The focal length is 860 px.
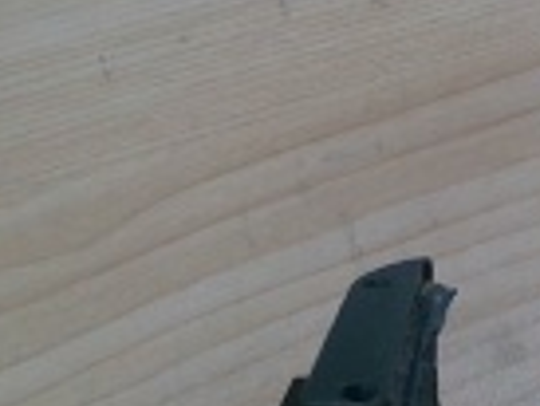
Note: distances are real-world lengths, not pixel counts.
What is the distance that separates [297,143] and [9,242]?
0.060m

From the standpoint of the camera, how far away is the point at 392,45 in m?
0.191

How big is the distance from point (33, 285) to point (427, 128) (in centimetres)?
8.2

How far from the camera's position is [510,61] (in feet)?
0.591

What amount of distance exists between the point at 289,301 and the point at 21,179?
67 mm

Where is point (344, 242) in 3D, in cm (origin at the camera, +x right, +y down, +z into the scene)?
(1.5, 0.8, 16.5)

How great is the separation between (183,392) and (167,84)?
74 mm

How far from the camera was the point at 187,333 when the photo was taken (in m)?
0.163

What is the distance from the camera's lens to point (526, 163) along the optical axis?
6.45 inches

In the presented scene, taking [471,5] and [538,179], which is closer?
[538,179]

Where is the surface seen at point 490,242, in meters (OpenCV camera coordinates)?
(0.041, 0.007, 0.156)

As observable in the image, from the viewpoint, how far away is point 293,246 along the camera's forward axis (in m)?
0.168

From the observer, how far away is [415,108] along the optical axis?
0.179m

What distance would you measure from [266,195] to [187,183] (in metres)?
0.017

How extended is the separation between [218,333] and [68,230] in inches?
1.63

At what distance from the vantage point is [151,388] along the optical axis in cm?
15.8

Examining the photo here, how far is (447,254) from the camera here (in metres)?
0.157

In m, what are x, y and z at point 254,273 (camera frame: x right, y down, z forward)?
(-0.002, 0.014, 0.166)

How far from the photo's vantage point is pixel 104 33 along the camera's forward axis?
21.5 centimetres
